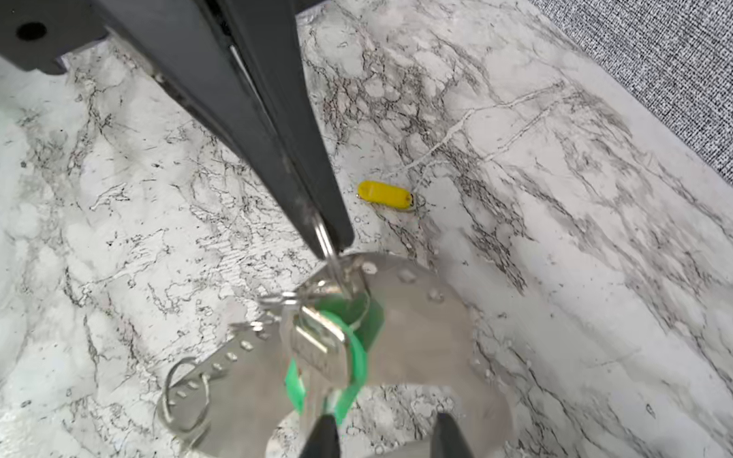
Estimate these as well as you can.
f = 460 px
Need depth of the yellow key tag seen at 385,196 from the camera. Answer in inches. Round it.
about 16 in
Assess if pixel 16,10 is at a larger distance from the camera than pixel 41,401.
no
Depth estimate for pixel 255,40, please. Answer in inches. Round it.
about 4 in
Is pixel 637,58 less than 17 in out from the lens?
no
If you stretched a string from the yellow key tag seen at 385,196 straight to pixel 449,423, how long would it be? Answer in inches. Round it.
about 12 in
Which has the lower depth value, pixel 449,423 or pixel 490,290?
pixel 449,423
